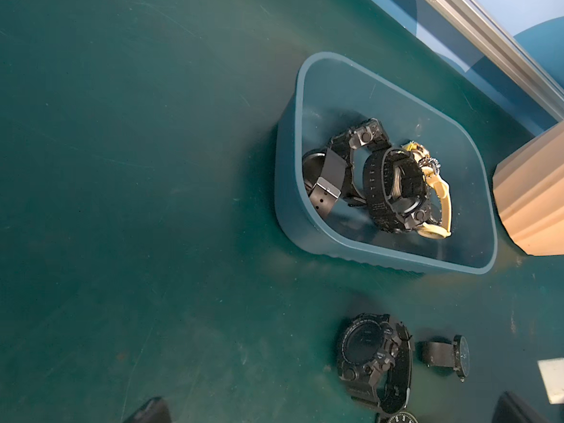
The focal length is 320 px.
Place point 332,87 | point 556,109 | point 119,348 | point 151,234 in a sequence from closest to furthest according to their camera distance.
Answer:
1. point 119,348
2. point 151,234
3. point 332,87
4. point 556,109

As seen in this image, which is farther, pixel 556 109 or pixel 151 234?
pixel 556 109

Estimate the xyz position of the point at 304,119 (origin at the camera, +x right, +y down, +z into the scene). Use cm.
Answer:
(2.3, -8.1, 30.3)

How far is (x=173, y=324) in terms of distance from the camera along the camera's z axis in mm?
224

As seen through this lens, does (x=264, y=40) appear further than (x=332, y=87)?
Yes

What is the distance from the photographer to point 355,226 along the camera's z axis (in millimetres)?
303

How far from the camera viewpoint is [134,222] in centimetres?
23.0

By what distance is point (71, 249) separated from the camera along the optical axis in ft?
0.697

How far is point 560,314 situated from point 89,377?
1.946 feet

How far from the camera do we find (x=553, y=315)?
43.1 centimetres

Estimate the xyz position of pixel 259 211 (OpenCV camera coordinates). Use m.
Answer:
(-0.017, 0.000, 0.269)

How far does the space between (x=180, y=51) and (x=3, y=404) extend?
23.6 cm

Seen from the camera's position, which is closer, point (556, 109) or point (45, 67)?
point (45, 67)

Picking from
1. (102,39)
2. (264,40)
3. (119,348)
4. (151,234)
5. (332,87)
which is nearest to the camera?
(119,348)

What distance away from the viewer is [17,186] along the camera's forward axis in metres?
0.210

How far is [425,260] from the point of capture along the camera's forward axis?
0.252 metres

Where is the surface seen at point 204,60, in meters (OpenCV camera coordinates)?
(-0.063, -0.119, 0.284)

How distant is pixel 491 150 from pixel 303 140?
0.356m

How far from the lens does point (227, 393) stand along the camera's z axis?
0.226 metres

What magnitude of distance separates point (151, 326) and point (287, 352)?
0.314ft

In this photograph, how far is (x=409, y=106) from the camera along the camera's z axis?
1.014ft

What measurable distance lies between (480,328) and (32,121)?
445mm

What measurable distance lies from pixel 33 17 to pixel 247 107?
0.475 feet
